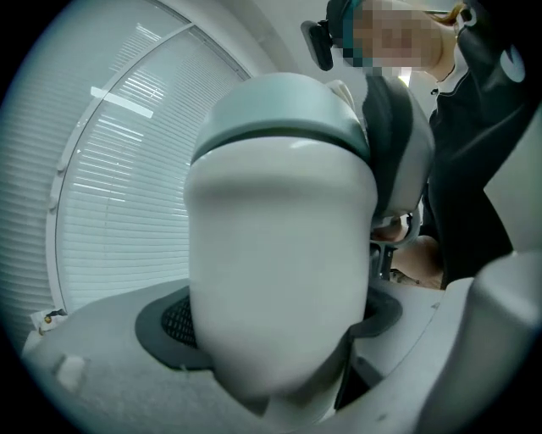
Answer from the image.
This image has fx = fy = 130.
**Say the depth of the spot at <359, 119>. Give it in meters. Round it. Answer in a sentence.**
By my estimate, the spot at <359, 119> is 2.0 meters from the camera.

